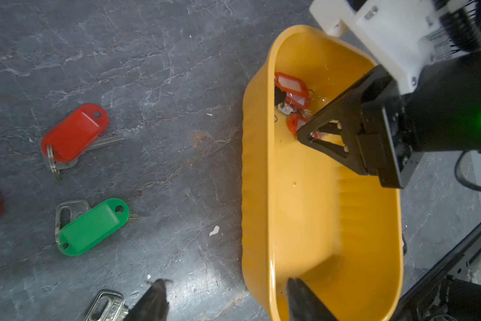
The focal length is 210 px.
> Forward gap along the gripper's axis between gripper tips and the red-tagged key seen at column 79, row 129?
Around 3.4 in
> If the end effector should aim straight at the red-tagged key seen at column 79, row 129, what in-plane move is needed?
Left by 4.3 in / up by 1.8 in
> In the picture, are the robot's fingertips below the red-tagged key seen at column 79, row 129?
Yes
